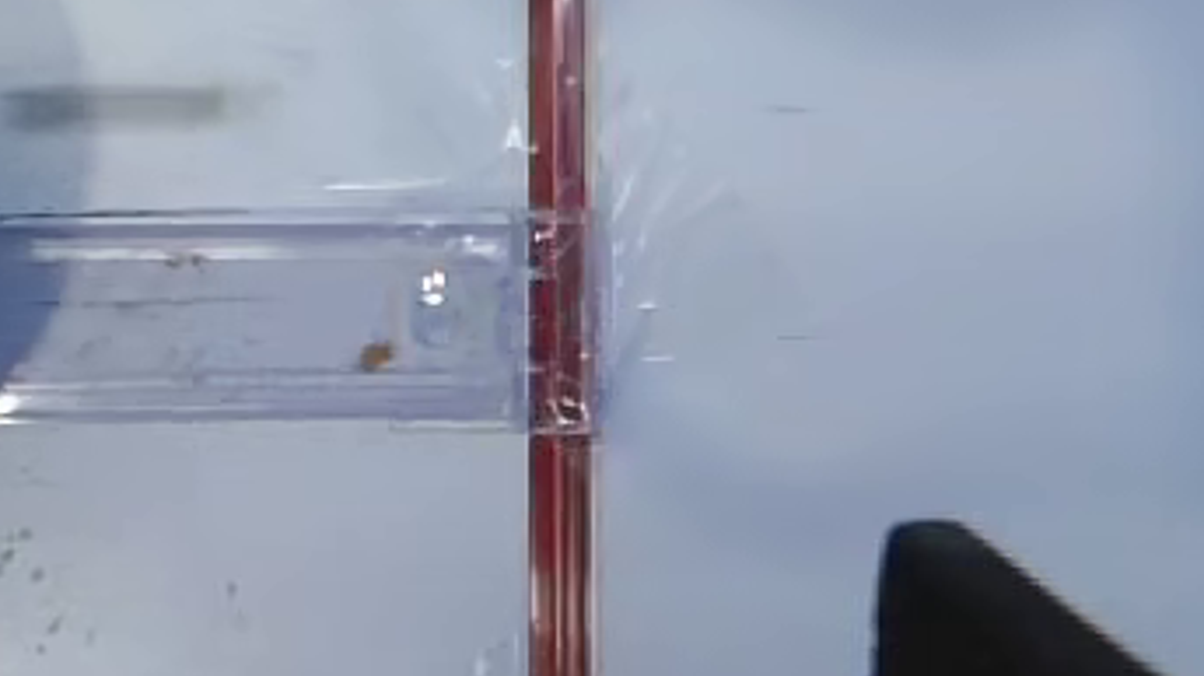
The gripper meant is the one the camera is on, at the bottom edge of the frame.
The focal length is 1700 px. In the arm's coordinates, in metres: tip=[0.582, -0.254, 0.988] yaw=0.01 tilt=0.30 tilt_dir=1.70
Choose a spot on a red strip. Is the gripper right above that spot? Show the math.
Red strip: pixel (561, 667)
Spot straight below the gripper: (430, 283)
Error right in the picture ≈ 0.024 m
Error up in the picture ≈ -0.067 m
Picture right, in the arm's axes = (cos(yaw), sin(yaw)) = (cos(0.01), sin(0.01)) = (1.000, 0.010)
Picture up, in the arm's axes = (-sin(yaw), cos(yaw)) = (-0.010, 1.000)
Move = error right × picture right + error up × picture up = 0.024 × (1.000, 0.010) + (-0.067) × (-0.010, 1.000) = (0.025, -0.067) m
Goal = tip + move = (0.582, -0.254) + (0.025, -0.067) = (0.607, -0.321) m
Distance to move = √(0.025² + (-0.067)²) = 0.072 m
Lined up (within 0.02 m)? 0.072 ≥ 0.02, so no
